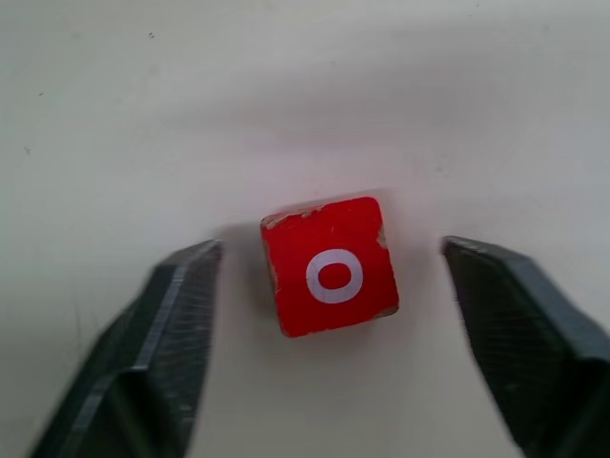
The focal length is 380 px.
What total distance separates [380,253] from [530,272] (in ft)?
0.113

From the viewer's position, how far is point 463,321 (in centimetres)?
9.2

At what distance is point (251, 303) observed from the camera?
10.4cm

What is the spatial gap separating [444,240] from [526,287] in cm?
3.7

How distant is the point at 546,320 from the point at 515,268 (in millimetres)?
12

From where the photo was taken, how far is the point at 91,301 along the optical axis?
10.2 cm

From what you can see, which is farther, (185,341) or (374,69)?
(374,69)

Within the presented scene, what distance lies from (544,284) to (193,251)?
2.96 inches

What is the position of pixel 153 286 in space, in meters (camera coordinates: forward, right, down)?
(0.071, -0.028, 0.011)

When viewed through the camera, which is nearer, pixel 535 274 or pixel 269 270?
pixel 535 274

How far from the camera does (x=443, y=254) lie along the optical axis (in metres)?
0.104

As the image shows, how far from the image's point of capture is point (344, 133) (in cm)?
10.8

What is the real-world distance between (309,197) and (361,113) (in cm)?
2.9

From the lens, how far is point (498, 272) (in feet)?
0.244

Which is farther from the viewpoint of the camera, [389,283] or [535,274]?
[389,283]

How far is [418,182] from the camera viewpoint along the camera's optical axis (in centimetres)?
10.9

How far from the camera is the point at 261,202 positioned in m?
0.106

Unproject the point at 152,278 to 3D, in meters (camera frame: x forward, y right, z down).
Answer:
(0.073, -0.029, 0.010)

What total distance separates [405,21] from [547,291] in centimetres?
8.4

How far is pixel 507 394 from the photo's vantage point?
0.239 ft

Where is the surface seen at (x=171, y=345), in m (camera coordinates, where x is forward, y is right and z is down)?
(0.065, -0.022, 0.020)
